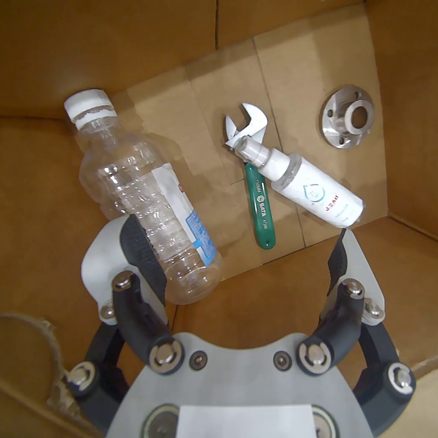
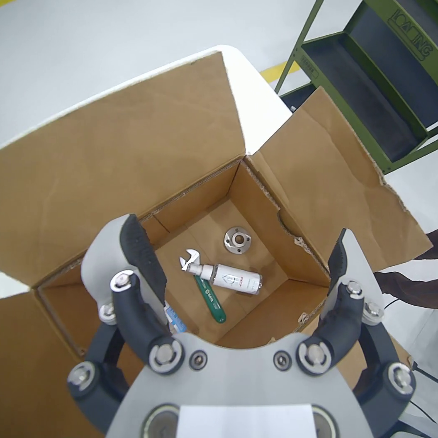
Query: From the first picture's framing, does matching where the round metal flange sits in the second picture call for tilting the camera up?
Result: yes
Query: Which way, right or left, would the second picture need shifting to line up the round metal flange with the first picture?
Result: right
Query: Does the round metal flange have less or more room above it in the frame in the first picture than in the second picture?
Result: less
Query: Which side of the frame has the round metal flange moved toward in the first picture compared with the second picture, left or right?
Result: right
